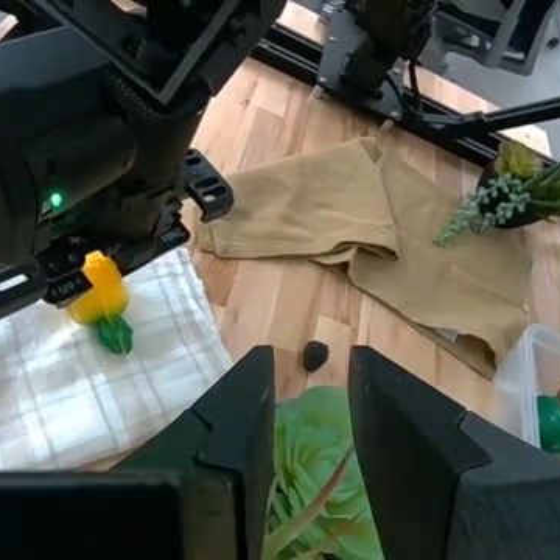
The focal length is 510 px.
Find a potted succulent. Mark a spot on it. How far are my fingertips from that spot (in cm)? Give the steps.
Where the fingertips would meet: at (320, 372), depth ~ 11.0 cm
Potted succulent: at (528, 192), depth ~ 61.4 cm
Forward = object depth - fingertip depth = 61.4 - 11.0 = 50.4 cm
Right of the fingertips ~ 30.1 cm
Down from the fingertips ~ -13.2 cm
Straight-line distance = sqrt(forward**2 + right**2 + down**2) = sqrt(50.4**2 + 30.1**2 + (-13.2)**2) = 60.2 cm
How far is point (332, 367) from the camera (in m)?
0.464
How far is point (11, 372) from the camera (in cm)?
33.8
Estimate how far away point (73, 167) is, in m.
0.195
